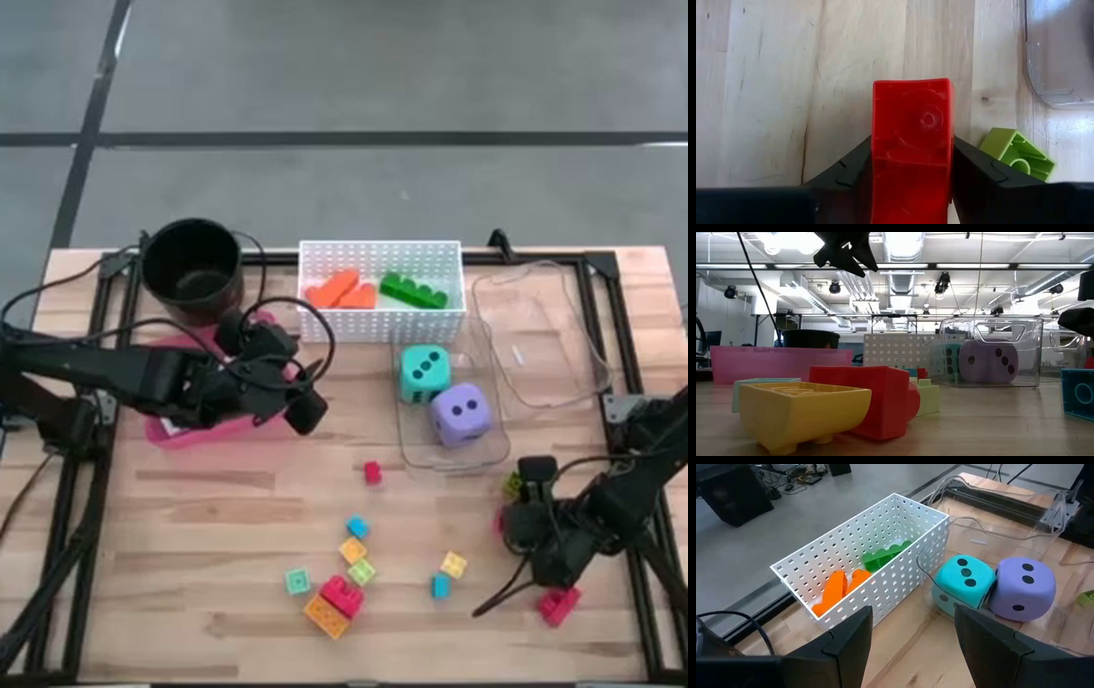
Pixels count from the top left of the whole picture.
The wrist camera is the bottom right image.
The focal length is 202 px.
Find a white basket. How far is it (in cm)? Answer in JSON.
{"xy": [882, 545], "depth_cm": 48.4}
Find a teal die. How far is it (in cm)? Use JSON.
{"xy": [964, 578], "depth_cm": 31.6}
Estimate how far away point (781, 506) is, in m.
2.370
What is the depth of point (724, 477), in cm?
188.1
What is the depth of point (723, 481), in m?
1.895
